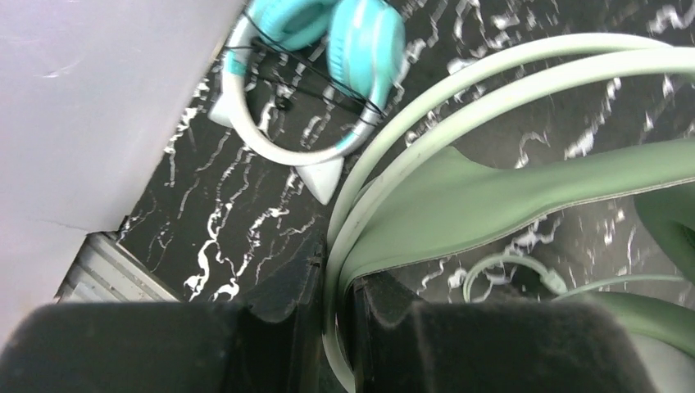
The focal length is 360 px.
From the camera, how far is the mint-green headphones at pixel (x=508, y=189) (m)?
Estimated at 0.101 meters.
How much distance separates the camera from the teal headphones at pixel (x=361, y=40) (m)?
Roughly 0.292 meters from the viewpoint.
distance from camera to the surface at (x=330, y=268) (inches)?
Roughly 4.3 inches from the viewpoint.
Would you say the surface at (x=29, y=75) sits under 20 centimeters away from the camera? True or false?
False
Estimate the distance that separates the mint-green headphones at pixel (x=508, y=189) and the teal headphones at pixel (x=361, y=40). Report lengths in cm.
I get 23.3 centimeters.
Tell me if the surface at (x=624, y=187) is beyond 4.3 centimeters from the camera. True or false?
True
